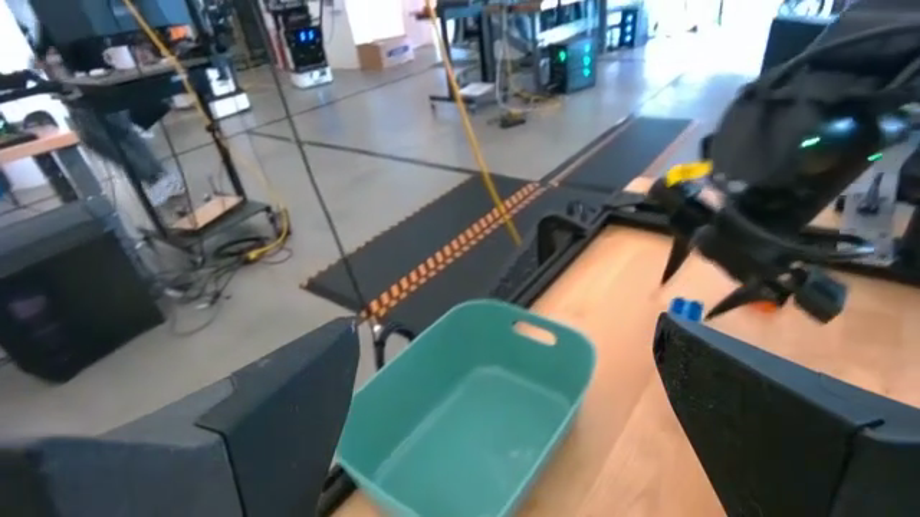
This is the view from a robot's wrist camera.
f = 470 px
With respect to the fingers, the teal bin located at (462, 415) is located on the left.
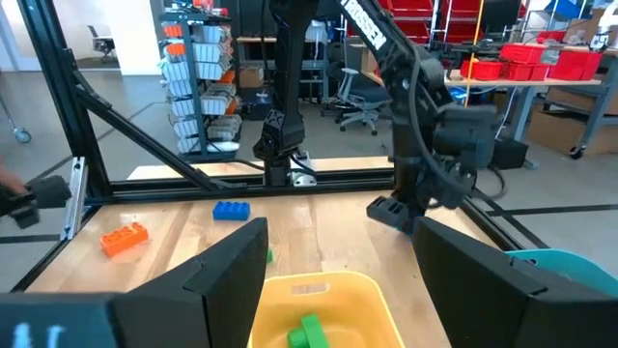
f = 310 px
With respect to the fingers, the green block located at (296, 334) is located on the left.
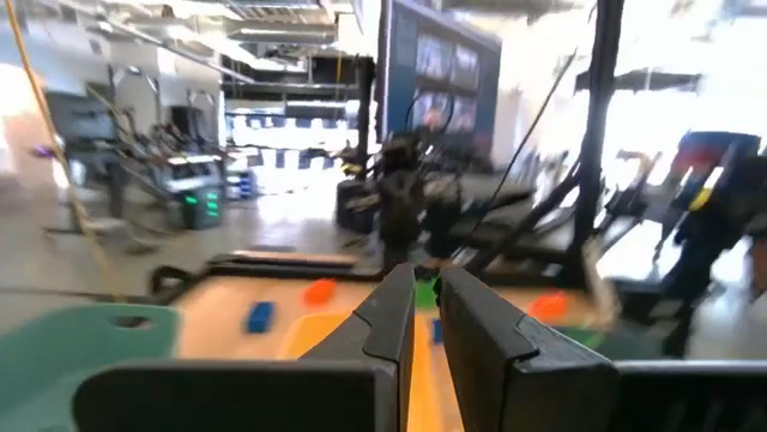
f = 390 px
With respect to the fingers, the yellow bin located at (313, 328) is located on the left.
